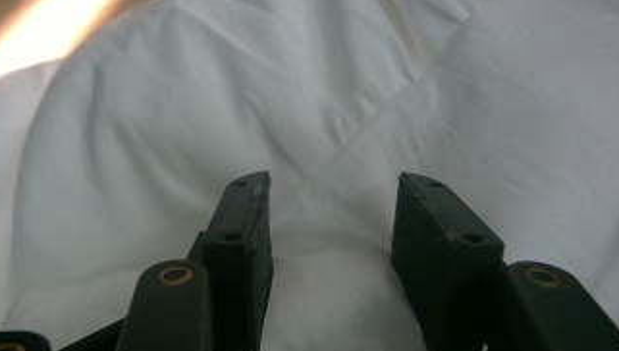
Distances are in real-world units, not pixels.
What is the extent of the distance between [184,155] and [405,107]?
9.4 cm

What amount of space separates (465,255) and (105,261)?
0.11 m

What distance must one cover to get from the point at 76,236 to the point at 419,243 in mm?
104

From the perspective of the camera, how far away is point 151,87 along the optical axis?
0.16 metres

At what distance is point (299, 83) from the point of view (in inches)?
7.07

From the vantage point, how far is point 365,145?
0.17 m

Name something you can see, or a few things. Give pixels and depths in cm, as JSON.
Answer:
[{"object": "white cloth", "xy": [176, 87], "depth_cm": 16.6}]

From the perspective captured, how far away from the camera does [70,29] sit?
216 mm

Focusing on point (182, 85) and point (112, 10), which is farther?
point (112, 10)

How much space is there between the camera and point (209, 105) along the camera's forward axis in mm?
167

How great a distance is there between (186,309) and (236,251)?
16mm

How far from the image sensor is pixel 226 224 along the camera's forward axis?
0.263 feet

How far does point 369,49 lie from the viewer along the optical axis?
19.4cm

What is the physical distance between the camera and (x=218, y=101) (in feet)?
0.55

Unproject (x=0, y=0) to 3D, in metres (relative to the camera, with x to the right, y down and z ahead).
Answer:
(-0.164, -0.093, 0.220)

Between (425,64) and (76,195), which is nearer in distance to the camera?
(76,195)

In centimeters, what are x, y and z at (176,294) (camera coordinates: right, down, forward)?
(-2.1, 1.8, 6.3)

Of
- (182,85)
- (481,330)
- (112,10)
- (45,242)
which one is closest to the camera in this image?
(481,330)
